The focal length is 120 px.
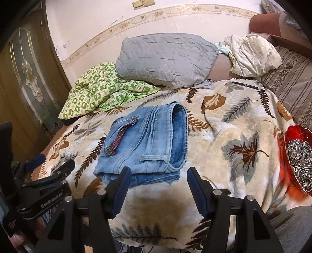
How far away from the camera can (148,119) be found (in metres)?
0.276

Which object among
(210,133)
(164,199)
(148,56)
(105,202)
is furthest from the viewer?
(148,56)

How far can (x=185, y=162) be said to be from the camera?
0.843 feet

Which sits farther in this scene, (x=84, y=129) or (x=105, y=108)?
(x=105, y=108)

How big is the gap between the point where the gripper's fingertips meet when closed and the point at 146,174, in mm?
106

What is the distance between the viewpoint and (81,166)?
1.058ft

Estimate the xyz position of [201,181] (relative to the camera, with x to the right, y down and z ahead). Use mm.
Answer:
(36, 37, 91)

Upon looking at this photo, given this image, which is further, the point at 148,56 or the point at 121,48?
the point at 121,48

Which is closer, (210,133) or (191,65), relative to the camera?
(210,133)

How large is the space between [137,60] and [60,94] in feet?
3.201

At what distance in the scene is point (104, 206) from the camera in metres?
0.066

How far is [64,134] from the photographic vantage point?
565 millimetres

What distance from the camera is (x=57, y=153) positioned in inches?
15.94

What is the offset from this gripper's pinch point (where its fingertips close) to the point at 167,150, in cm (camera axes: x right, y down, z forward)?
(1.7, -1.2, 9.0)

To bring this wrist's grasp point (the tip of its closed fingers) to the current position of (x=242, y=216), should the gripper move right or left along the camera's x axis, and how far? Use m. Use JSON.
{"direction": "right", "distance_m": 0.057}

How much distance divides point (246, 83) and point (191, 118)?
44.9cm

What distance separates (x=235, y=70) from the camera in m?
0.495

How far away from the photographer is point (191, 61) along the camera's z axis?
1.550 feet

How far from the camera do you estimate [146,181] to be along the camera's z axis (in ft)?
0.762

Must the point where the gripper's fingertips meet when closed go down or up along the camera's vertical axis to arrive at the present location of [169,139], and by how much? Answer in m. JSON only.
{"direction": "up", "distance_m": 0.031}

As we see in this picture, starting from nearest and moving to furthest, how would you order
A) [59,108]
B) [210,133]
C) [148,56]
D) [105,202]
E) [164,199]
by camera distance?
[105,202], [164,199], [210,133], [148,56], [59,108]

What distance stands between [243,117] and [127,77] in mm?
628

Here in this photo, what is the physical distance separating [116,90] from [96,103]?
13.6 cm

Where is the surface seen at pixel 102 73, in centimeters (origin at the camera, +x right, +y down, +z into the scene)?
(-36.4, -41.8, 64.5)

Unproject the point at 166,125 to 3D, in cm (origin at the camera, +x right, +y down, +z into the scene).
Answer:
(1.7, -2.5, 24.9)

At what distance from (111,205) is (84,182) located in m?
0.284

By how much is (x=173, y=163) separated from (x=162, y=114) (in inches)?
4.12
